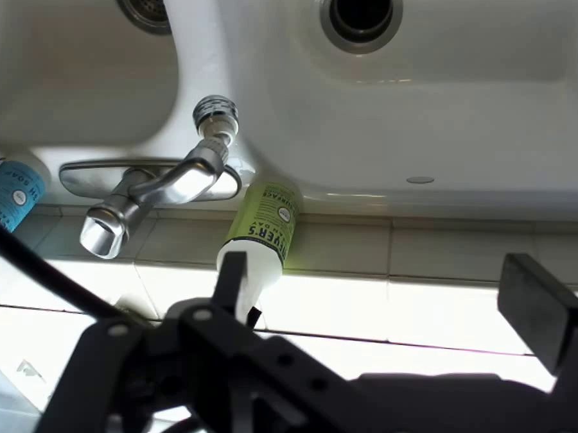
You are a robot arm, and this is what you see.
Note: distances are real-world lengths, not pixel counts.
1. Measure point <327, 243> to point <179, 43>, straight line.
270 millimeters
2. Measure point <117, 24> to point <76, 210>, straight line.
275 millimeters
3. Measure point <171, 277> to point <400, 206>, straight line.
288 millimeters
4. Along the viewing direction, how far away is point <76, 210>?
661 millimeters
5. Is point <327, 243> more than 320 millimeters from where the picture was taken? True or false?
true
